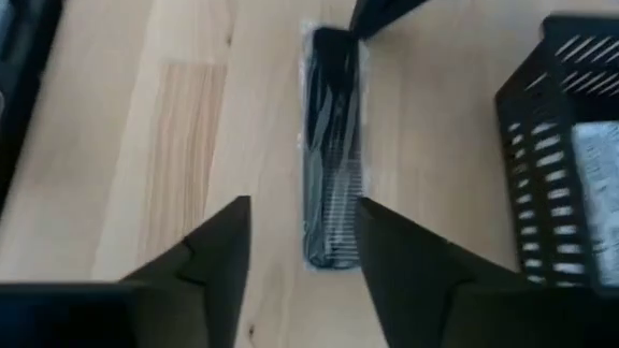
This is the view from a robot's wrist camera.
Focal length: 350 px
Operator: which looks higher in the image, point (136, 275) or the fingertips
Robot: the fingertips
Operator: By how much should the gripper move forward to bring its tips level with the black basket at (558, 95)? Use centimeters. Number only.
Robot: 4
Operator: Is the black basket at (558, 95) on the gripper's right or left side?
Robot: right
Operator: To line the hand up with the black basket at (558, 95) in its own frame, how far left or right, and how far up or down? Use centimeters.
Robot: right by 10 / up by 3
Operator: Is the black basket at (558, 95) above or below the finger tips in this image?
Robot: above
